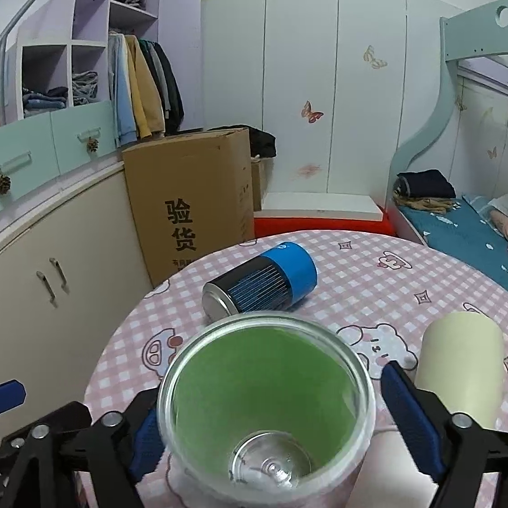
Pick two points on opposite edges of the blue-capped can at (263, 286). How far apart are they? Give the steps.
Actual span: about 12.0 cm
Opposite edges: (208, 316), (312, 260)
Span in the image = sqrt((312 - 208)^2 + (316 - 260)^2) = 118 px
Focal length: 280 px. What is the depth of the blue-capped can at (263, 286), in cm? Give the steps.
Distance from the camera = focal length * actual span / span in the image = 280 * 12.0 / 118 = 28.5 cm
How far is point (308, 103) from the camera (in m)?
1.267
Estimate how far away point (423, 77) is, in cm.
108.2
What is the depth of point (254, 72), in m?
1.156
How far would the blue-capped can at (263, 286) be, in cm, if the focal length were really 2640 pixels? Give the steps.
Distance from the camera = focal length * actual span / span in the image = 2640 * 12.0 / 118 = 268.5 cm
